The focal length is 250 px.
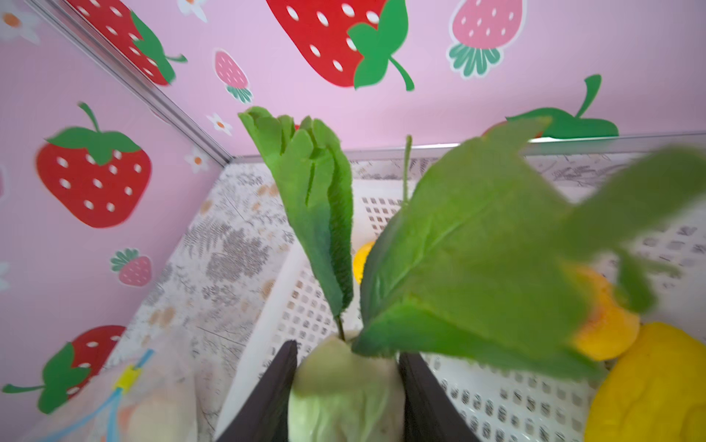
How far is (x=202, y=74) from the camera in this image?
47.5 centimetres

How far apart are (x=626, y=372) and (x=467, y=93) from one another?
0.297 meters

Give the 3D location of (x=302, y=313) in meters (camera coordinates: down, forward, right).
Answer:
(0.098, 0.264, -0.050)

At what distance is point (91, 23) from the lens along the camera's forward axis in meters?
0.457

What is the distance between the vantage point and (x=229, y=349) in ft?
1.223

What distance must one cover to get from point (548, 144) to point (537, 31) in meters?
0.135

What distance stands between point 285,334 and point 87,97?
1.980 feet

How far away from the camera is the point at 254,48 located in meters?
0.388

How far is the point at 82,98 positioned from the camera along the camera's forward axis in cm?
47.9

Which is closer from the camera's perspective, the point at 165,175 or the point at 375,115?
the point at 375,115

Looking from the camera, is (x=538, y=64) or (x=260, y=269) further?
(x=260, y=269)

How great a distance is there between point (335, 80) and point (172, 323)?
0.493 m

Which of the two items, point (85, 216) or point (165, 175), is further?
point (165, 175)

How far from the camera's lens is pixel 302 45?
355mm

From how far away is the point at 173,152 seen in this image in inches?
24.16

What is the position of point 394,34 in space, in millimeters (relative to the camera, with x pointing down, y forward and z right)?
(-204, 300, 55)

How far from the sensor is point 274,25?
0.345m
